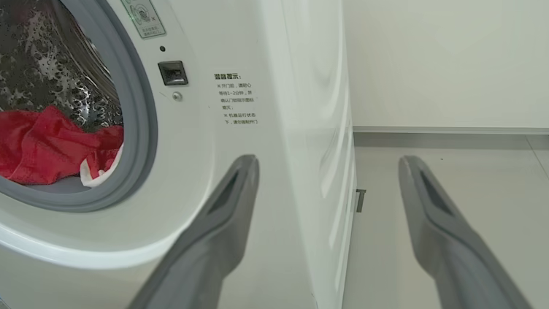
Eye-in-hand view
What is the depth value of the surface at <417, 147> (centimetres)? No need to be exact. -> The depth is 100 centimetres.
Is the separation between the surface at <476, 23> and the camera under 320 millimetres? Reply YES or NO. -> NO
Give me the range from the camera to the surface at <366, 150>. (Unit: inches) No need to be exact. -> 41 inches from the camera.
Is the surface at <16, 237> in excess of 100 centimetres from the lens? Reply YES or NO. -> NO
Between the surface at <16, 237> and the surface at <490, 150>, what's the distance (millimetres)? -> 1044 millimetres or so.
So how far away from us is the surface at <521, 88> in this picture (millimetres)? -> Close to 804 millimetres.
